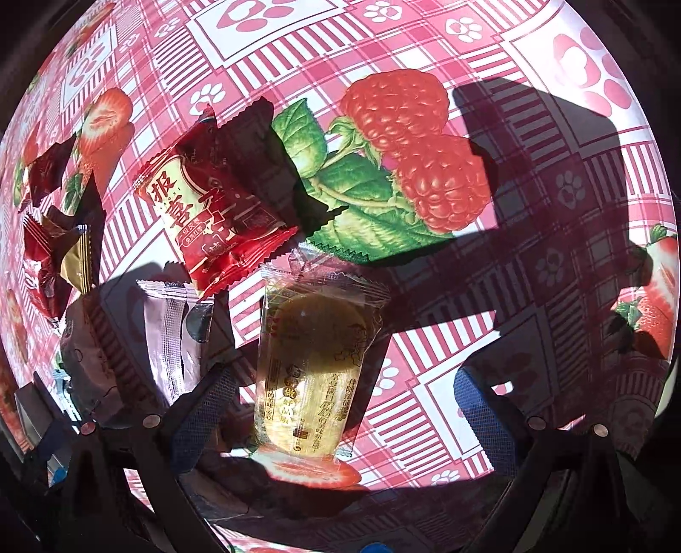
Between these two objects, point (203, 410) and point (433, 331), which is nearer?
point (203, 410)

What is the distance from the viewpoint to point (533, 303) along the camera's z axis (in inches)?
3.97

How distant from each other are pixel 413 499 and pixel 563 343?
0.144 meters

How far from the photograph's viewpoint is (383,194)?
9.6cm

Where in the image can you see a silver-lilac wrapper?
(174, 335)

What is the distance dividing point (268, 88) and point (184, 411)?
13.4 cm

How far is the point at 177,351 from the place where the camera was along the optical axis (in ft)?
0.367

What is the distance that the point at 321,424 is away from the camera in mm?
101

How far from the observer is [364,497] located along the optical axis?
13.9 cm

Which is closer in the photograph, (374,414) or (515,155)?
(515,155)

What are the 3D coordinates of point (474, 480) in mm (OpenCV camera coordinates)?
(94, 134, 131)

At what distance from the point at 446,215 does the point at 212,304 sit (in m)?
0.108

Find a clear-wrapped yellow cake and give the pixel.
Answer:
(315, 374)

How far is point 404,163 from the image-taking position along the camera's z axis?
92 mm

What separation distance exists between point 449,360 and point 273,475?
5.33 inches

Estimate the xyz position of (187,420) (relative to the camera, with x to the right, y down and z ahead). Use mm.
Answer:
(-48, 40, 63)

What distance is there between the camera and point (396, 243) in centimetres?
10.1

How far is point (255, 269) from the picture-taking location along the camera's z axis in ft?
0.349
